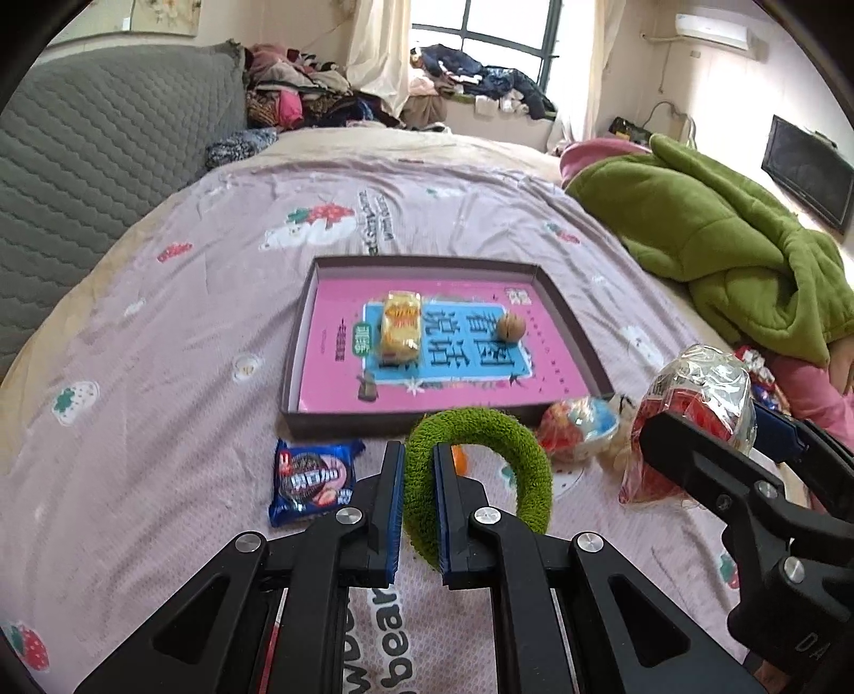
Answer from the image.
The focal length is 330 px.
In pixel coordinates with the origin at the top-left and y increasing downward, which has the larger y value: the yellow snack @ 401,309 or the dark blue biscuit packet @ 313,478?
The dark blue biscuit packet.

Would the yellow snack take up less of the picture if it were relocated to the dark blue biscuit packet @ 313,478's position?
No.

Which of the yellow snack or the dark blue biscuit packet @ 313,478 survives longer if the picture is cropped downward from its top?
The dark blue biscuit packet.

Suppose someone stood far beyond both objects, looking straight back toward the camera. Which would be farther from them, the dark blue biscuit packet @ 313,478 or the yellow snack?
The dark blue biscuit packet.

